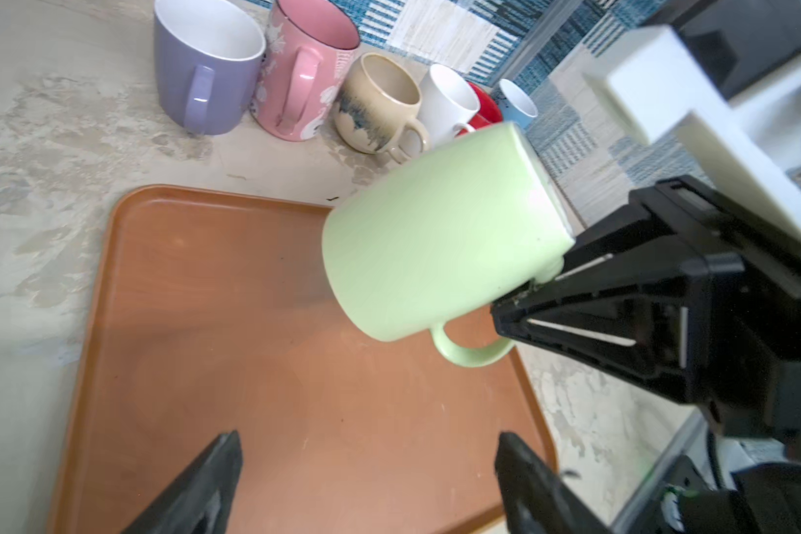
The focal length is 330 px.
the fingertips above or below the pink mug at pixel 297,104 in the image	below
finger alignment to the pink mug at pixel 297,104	left 5.8 cm, up 5.1 cm
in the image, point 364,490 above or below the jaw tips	below
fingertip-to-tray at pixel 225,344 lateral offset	left 10.0 cm
